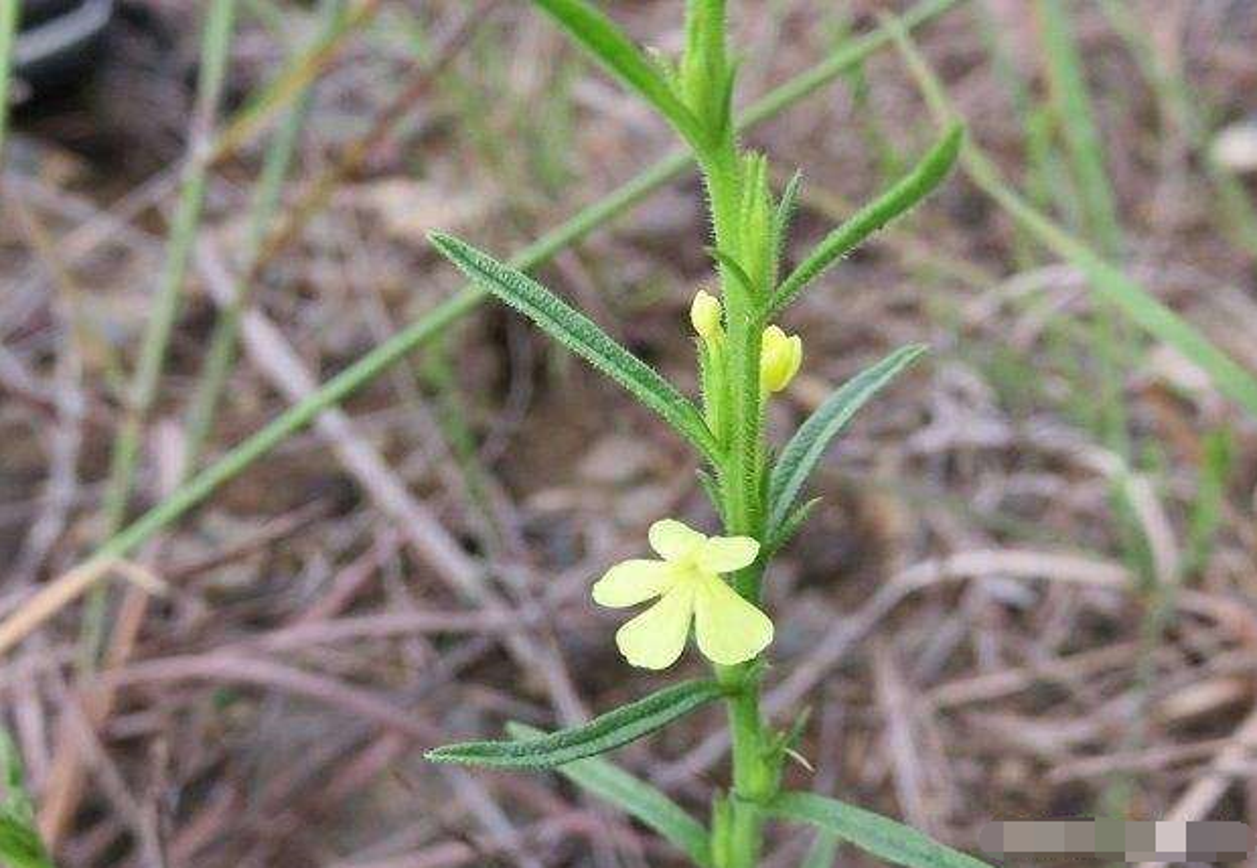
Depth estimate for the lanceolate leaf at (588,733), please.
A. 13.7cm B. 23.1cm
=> A. 13.7cm
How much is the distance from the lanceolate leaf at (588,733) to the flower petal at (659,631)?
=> 0.9cm
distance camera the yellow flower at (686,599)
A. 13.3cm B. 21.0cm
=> A. 13.3cm
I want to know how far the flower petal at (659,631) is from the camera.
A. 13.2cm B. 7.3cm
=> A. 13.2cm
